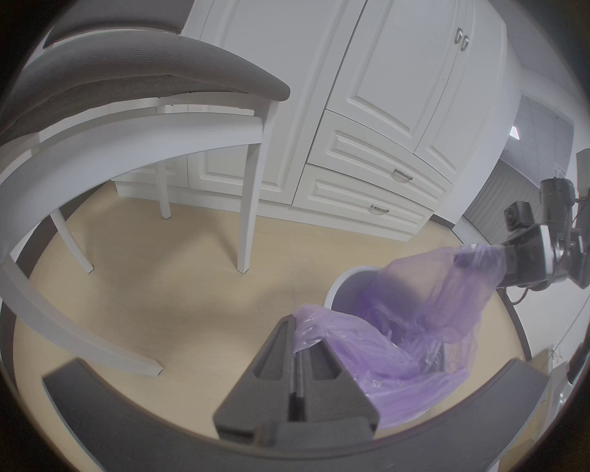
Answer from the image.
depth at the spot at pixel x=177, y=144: 10.6 centimetres.
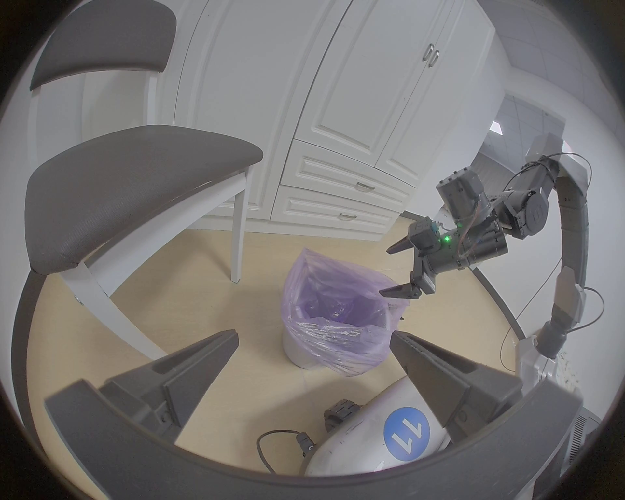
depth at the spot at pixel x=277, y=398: 34.2 centimetres.
